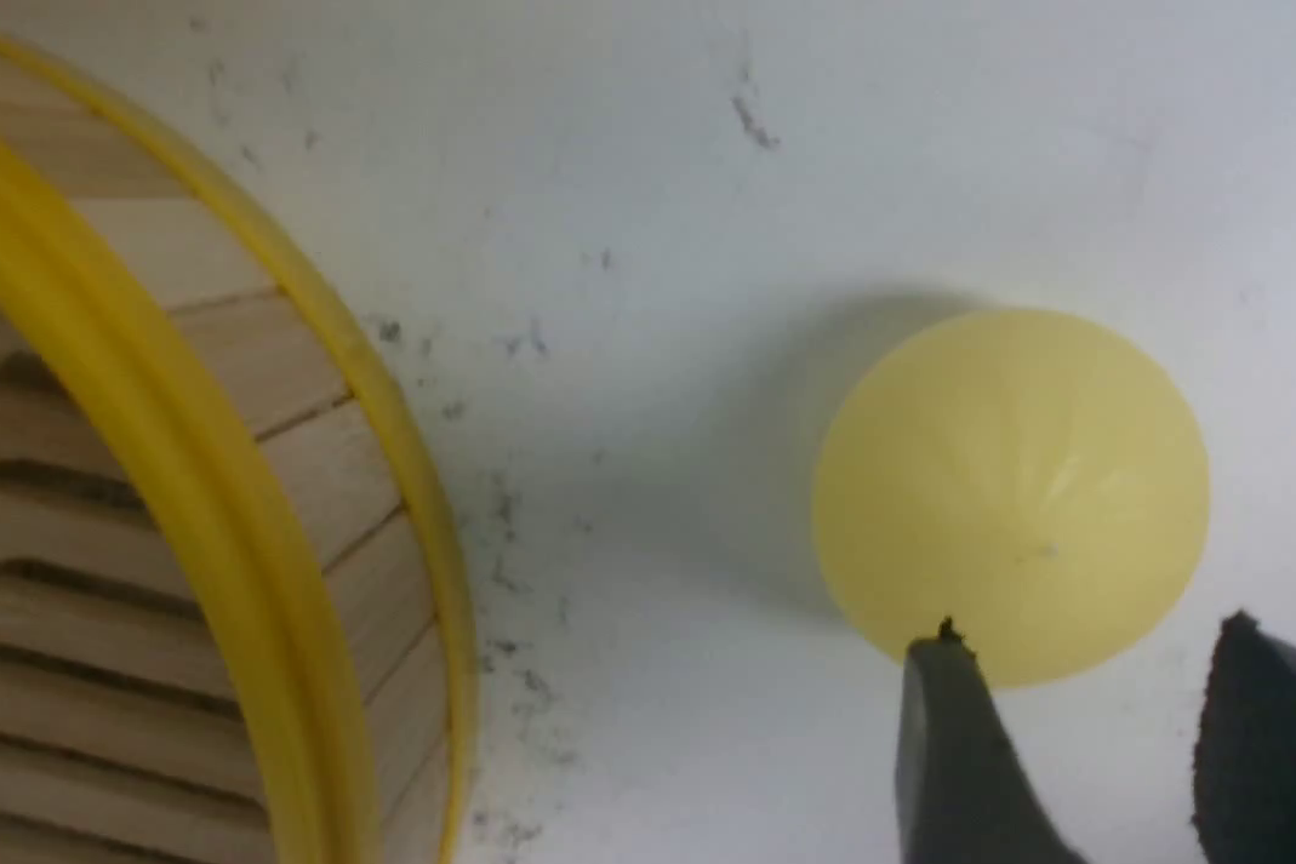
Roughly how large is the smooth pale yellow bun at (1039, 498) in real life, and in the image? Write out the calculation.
Actual span ≈ 5.5 cm
Edges: (814, 498), (1208, 498)
Apparent span = 1208 − 814 = 394 px
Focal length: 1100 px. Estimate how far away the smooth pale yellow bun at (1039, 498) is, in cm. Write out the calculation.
Depth = focal length × actual span ÷ apparent span = 1100 × 5.5 ÷ 394 = 15.4 cm
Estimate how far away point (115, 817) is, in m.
0.172
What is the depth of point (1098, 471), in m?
0.148
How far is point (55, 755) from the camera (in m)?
0.176
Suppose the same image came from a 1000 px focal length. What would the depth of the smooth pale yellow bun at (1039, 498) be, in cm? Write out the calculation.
Depth = focal length × actual span ÷ apparent span = 1000 × 5.5 ÷ 394 = 14.0 cm
